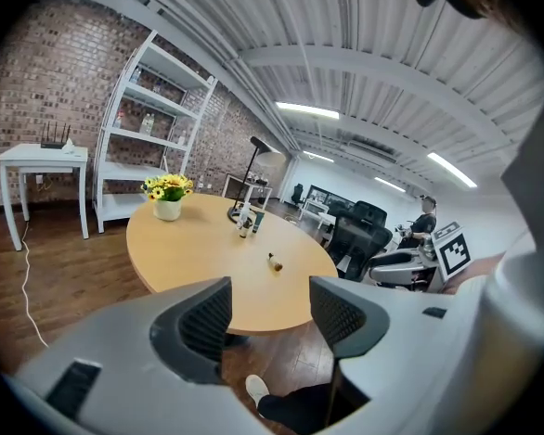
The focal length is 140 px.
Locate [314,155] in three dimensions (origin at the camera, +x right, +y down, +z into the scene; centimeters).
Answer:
(165.7, -240.6, 501.5)

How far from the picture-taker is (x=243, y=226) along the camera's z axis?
0.611 metres

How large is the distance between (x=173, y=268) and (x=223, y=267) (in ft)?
0.473

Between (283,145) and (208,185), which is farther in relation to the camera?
(283,145)

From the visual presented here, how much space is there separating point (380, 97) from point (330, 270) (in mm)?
2961

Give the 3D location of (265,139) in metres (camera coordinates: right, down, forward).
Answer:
(-0.212, -2.418, 3.952)

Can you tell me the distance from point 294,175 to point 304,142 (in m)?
1.388

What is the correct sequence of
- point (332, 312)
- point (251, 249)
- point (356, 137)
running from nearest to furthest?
point (332, 312), point (251, 249), point (356, 137)

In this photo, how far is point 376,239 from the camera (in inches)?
42.08

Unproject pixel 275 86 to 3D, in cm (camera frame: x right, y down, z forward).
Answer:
(8.5, -293.2, 238.9)

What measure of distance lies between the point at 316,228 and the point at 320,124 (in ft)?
10.736

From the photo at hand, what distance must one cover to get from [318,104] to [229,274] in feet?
12.176

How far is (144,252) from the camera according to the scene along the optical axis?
30.4 cm

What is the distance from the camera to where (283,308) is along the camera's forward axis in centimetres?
34.4

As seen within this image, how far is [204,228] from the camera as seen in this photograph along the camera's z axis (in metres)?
0.560

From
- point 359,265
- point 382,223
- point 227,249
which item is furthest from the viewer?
point 359,265

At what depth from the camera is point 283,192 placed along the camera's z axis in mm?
5797

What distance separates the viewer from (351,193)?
4813 millimetres

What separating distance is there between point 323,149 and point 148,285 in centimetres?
579.4

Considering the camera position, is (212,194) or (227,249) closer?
(227,249)

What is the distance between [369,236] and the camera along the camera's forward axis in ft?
3.620

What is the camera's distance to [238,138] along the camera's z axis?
9.813 ft

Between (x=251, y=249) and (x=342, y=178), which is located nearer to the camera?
(x=251, y=249)
